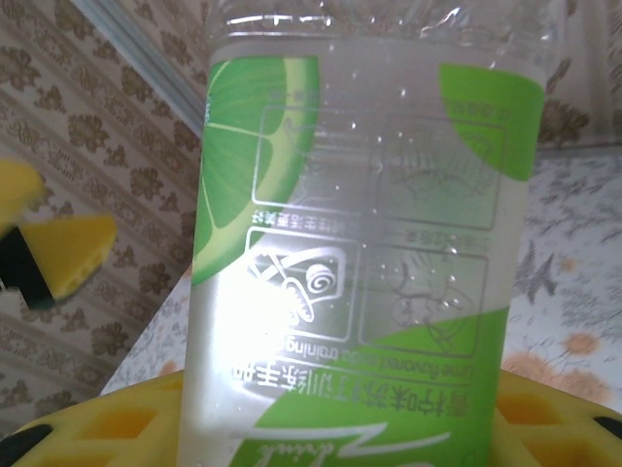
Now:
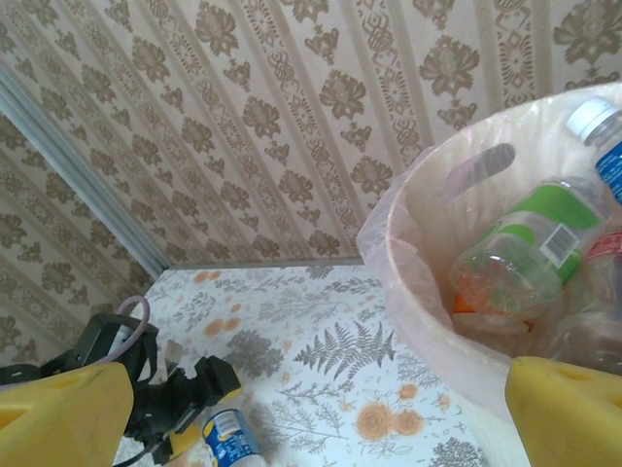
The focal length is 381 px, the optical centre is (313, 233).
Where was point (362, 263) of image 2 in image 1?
hidden
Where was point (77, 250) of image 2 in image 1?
[161, 154]
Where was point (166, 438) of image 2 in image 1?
hidden
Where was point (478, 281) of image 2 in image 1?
out of view
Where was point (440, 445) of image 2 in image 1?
out of view
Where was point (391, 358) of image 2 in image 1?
[550, 292]
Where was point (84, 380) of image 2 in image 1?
on the gripper
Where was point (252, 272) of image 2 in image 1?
hidden
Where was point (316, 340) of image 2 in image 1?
hidden
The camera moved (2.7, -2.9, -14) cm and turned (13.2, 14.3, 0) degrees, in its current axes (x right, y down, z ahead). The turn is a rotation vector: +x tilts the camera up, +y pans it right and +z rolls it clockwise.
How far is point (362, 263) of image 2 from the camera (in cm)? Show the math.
In image 1: hidden, so can't triangulate
Estimated depth: about 69.6 cm
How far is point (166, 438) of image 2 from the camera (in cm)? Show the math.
In image 1: hidden, so can't triangulate
Estimated depth: about 47.7 cm
